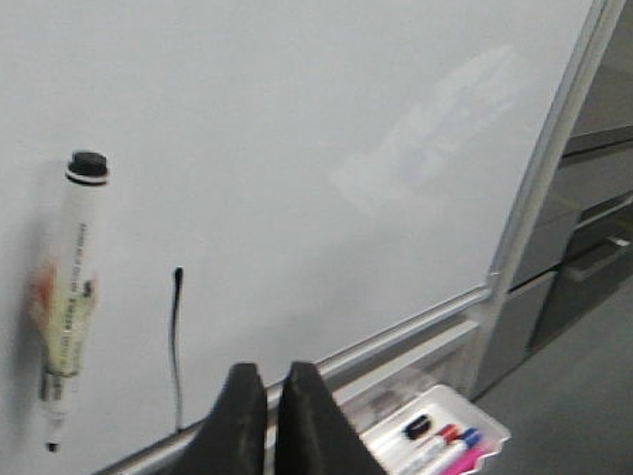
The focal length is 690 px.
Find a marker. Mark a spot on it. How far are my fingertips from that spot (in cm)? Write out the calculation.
Where the fingertips would meet: at (274, 413), depth: about 11.6 cm
Marker: at (72, 298), depth: about 27.4 cm
Ahead = object depth - fingertip depth = 27.4 - 11.6 = 15.8 cm
Right of the fingertips: about -8.0 cm
Down from the fingertips: about 0.0 cm
Total distance = sqrt(ahead^2 + right^2 + down^2) = sqrt(15.8^2 + (-8.0)^2 + 0.0^2) = 17.7 cm
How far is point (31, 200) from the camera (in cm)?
26.8
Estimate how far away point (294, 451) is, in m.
0.086
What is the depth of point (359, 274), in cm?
49.8
